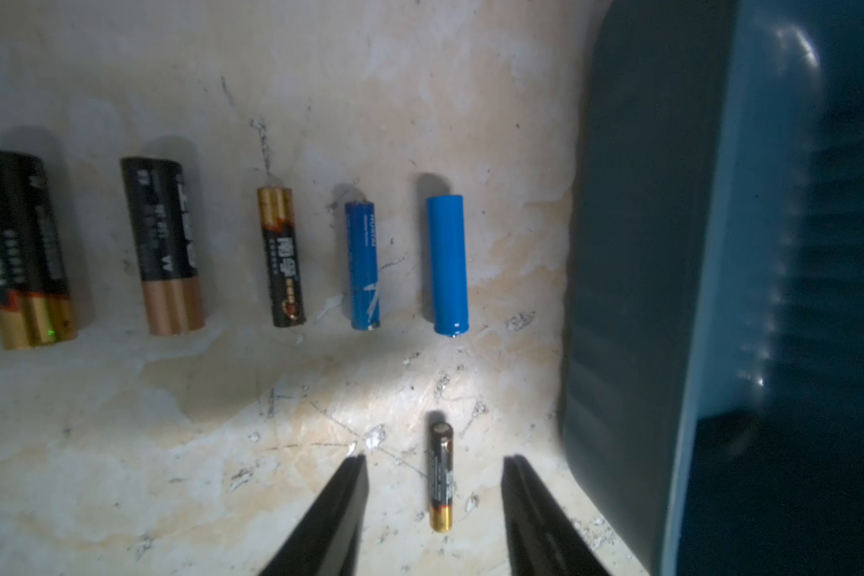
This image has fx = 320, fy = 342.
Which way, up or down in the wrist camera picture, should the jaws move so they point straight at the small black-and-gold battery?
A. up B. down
B
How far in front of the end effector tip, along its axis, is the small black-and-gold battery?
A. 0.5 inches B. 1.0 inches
B
